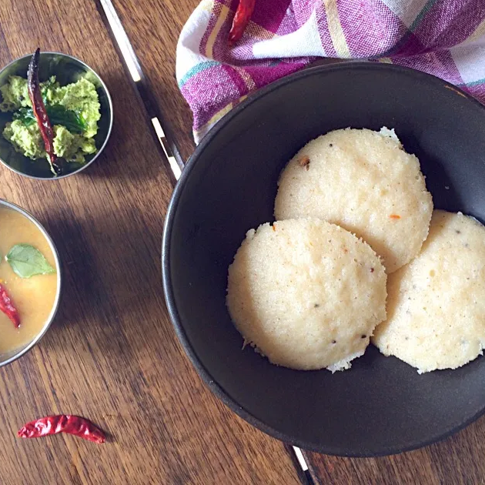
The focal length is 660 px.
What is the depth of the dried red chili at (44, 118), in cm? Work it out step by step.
Endpoints: (35, 49), (55, 175)
Actual size ≈ 6.3 cm
Apparent size = √((55 − 35)² + (175 − 49)²) = 128 px
Distance from the camera = focal length × actual size / apparent size = 660 × 6.3 / 128 = 32.5 cm
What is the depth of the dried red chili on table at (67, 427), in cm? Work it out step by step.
Endpoints: (18, 430), (106, 436)
Actual size ≈ 4.7 cm
Apparent size = √((106 − 18)² + (436 − 430)²) = 88 px
Distance from the camera = focal length × actual size / apparent size = 660 × 4.7 / 88 = 35.2 cm
